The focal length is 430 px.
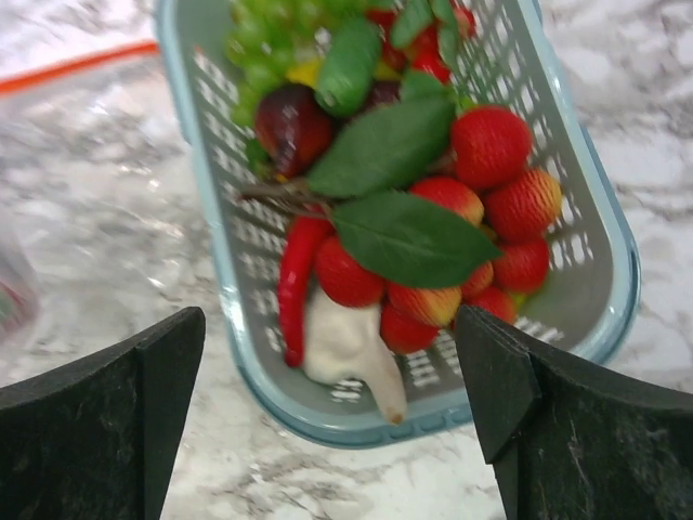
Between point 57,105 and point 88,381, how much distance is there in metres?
0.462

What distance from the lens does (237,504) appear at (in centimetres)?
37.1

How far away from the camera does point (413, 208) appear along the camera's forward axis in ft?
0.638

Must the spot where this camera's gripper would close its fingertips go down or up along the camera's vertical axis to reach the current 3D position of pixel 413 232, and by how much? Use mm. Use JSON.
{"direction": "up", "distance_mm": 32}

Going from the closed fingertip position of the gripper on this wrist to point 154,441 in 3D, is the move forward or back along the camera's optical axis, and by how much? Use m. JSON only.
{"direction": "back", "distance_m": 0.040}

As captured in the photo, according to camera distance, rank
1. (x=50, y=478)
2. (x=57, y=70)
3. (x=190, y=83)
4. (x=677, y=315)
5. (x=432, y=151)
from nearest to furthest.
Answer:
(x=50, y=478), (x=432, y=151), (x=190, y=83), (x=677, y=315), (x=57, y=70)

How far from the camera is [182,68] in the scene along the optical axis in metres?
0.232

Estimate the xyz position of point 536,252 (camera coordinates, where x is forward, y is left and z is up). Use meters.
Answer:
(0.236, -0.104, 0.005)

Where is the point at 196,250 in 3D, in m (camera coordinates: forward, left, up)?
(0.399, 0.142, 0.011)

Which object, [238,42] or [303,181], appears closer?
[303,181]

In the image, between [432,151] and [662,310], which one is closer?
[432,151]

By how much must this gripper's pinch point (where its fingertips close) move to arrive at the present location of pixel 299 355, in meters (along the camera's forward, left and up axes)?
(0.084, 0.020, -0.033)

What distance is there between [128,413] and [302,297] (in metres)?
0.142

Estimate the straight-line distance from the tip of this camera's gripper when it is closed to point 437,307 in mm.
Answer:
74

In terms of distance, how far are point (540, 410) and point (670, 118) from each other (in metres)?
0.400

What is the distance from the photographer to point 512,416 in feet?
0.331

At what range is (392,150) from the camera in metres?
0.206

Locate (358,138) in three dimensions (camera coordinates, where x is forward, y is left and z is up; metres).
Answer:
(0.209, -0.005, 0.061)

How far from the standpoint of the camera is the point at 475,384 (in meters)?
0.128

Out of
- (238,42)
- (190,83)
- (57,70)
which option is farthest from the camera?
(57,70)

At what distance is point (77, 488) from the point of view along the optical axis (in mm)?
78

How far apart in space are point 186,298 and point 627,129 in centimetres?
42.3

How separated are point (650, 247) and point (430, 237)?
0.274 meters

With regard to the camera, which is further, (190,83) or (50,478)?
(190,83)

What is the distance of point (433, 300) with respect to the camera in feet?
0.665

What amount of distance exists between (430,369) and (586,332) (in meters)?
0.080

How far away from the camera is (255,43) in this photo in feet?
0.828
